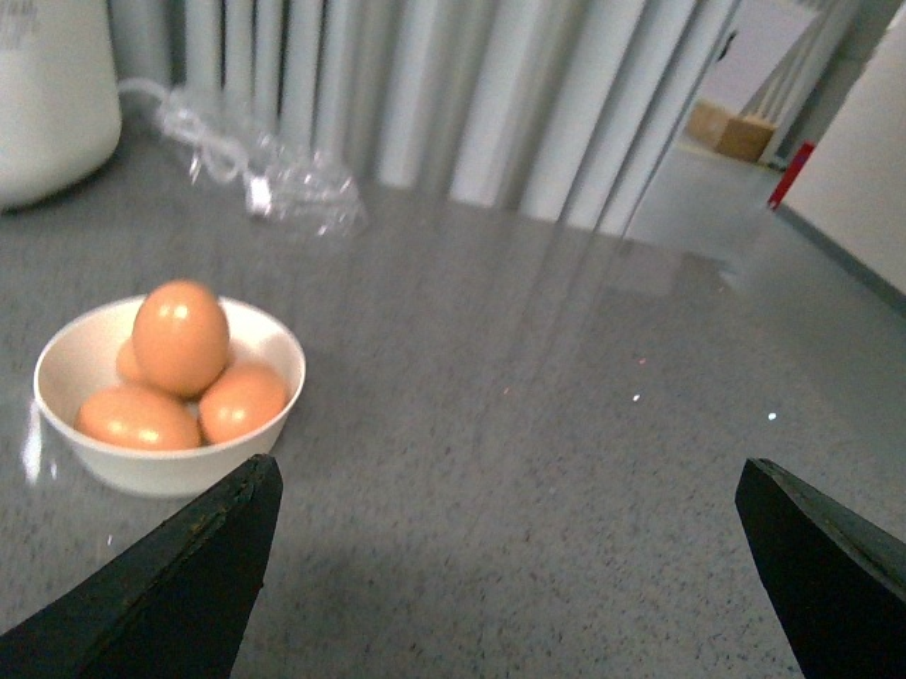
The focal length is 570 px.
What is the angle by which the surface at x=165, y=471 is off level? Around 74°.
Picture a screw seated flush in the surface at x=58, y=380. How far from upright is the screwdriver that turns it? Around 69°.
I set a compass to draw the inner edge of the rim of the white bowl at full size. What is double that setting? Around 11 centimetres.
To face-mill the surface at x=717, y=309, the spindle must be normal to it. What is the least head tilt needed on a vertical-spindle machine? Around 0°.
